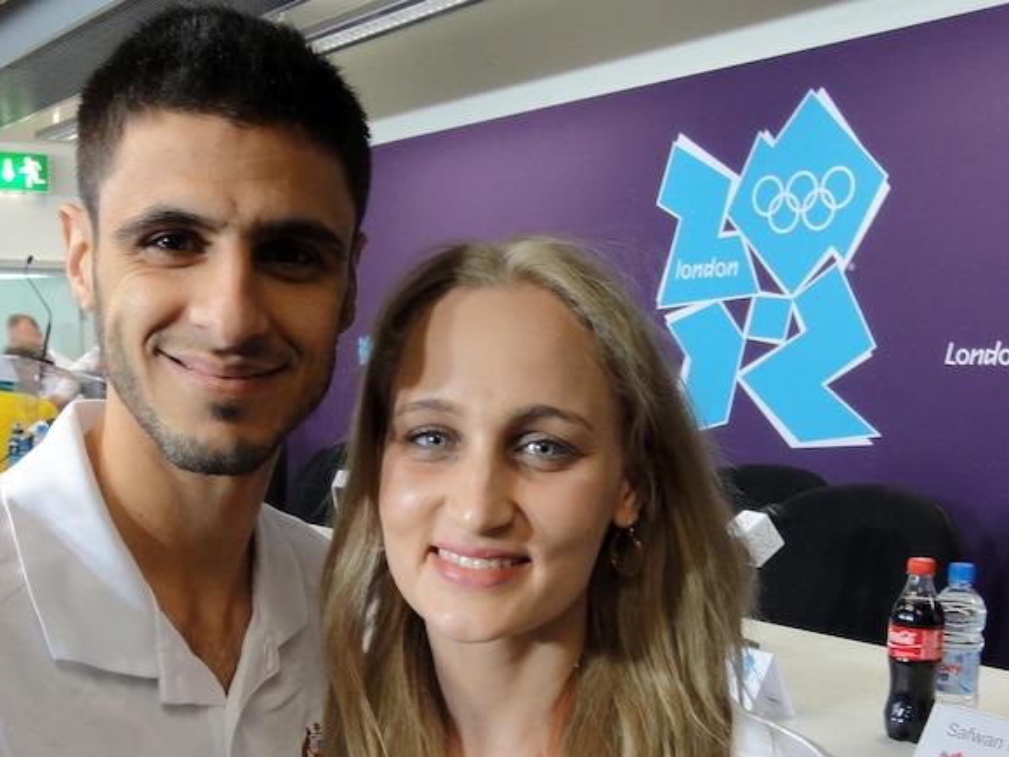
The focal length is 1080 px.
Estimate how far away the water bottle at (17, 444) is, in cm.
374.8
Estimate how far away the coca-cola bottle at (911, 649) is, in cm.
191.4
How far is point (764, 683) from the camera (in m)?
1.98
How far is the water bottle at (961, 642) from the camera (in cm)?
202.9
